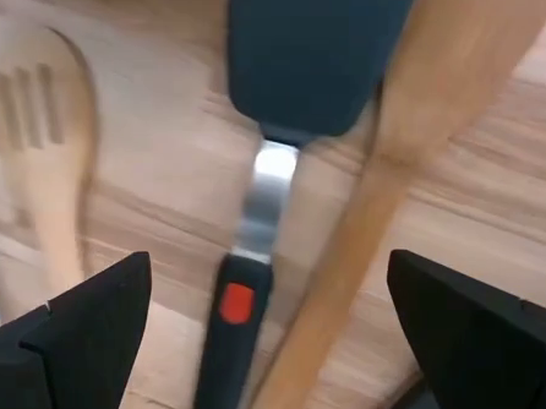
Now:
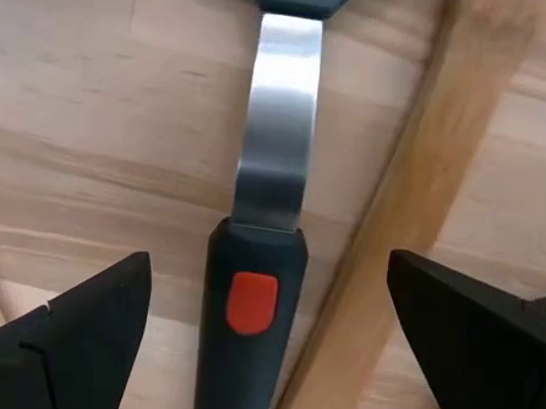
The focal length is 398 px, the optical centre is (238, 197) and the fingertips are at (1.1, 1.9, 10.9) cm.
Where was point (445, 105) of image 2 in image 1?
[367, 202]
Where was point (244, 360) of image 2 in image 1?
[230, 342]
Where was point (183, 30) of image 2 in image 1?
[223, 144]
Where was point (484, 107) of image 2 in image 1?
[390, 206]
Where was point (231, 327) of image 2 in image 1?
[223, 318]
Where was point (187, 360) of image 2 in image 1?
[197, 349]
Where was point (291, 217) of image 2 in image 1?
[266, 254]
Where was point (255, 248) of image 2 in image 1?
[242, 270]
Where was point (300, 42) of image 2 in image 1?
[282, 156]
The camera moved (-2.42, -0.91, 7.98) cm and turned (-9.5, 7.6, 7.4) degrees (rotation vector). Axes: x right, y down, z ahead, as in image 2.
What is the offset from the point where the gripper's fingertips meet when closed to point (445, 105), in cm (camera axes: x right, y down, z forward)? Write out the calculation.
In image 1: (367, 202)
Lens distortion: small
Corrected for the turn = (367, 202) rotated by (9.5, -7.6, -7.4) degrees = (308, 123)
Parallax in x = 308 − 445 = -137 px
Pixels from centre = 308 − 238 = 70 px
Depth = (focal length × move right − pixels from centre × move ahead) ÷ parallax = (398 × (-2.42) − 70 × 7.98) ÷ (-137) = (-963.16 − 558.6) ÷ (-137) = -1521.76 ÷ (-137) = 11.1 cm
Right of the camera = (x − centre x) × depth ÷ focal length = (445 − 238) × 11.1 ÷ 398 = 5.8 cm
Down from the camera = (y − centre y) × depth ÷ focal length = (105 − 197) × 11.1 ÷ 398 = -2.6 cm
From the fingertips = (right, down, depth) − fingertips = (5.8, -2.6, 11.1) − (1.1, 1.9, 10.9) = (4.7, -4.5, 0.2) cm
Between the fingers? no
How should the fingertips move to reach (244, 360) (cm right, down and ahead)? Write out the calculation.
In image 1: (230, 342)
Lens distortion: small
Corrected for the turn = (230, 342) rotated by (9.5, -7.6, -7.4) degrees = (192, 275)
Parallax in y = 275 − 360 = -85 px
Pixels from centre = 275 − 197 = 78 px
Depth = (focal length × move down − pixels from centre × move ahead) ÷ parallax = (398 × (-0.91) − 78 × 7.98) ÷ (-85) = (-362.18 − 622.44) ÷ (-85) = -984.62 ÷ (-85) = 11.6 cm
Right of the camera = (x − centre x) × depth ÷ focal length = (244 − 238) × 11.6 ÷ 398 = 0.2 cm
Down from the camera = (y − centre y) × depth ÷ focal length = (360 − 197) × 11.6 ÷ 398 = 4.8 cm
From the fingertips = (right, down, depth) − fingertips = (0.2, 4.8, 11.6) − (1.1, 1.9, 10.9) = (-0.9, 2.9, 0.7) cm
Between the fingers? no
